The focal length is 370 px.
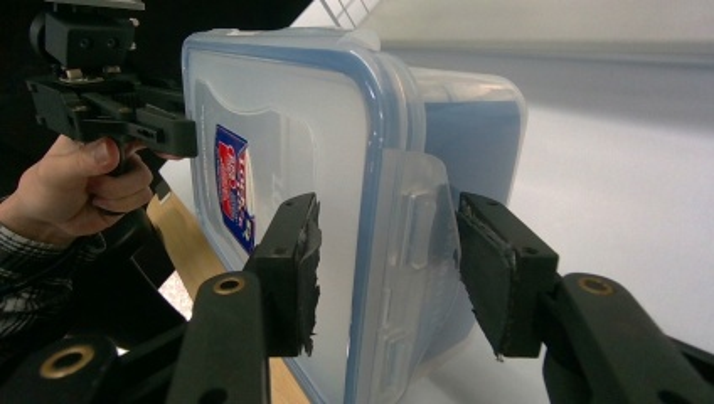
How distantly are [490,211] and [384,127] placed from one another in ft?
0.11

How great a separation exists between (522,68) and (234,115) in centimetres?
19.6

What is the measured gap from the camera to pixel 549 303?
0.231ft

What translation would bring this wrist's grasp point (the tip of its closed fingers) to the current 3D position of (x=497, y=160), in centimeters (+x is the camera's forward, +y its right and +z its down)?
(2.3, 4.3, -2.2)

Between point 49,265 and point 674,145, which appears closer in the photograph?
point 674,145

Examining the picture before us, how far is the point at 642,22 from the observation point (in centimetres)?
20.3

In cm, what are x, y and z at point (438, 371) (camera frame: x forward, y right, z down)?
(17.6, 4.0, 8.2)

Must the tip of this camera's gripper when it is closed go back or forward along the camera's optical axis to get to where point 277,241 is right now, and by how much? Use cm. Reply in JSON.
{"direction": "back", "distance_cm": 3.5}

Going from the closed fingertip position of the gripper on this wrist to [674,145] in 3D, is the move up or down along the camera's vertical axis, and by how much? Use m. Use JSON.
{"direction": "up", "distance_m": 0.033}

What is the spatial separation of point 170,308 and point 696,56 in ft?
1.81

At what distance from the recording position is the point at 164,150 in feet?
0.72

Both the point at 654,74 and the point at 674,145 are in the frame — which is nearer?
the point at 674,145

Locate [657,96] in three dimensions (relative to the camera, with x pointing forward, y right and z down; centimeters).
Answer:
(19.2, 15.9, -5.5)

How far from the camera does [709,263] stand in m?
0.14

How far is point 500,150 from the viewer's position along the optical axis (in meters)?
0.13

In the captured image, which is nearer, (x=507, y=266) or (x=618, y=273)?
(x=507, y=266)

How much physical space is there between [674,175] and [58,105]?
0.34 metres

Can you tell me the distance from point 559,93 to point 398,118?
0.621ft

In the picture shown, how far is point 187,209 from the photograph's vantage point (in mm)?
417

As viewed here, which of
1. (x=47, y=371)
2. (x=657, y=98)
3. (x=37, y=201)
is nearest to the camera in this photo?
(x=47, y=371)

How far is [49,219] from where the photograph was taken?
291 mm

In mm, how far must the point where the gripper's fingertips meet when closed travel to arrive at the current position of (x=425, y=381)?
106

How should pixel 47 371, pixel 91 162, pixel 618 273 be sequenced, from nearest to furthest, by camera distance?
pixel 47 371
pixel 618 273
pixel 91 162

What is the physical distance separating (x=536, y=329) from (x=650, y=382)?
27 millimetres

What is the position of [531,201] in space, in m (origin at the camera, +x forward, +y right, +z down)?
(0.198, 0.095, 0.000)

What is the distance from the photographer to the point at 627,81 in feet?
0.68

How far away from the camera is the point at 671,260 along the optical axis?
151 millimetres
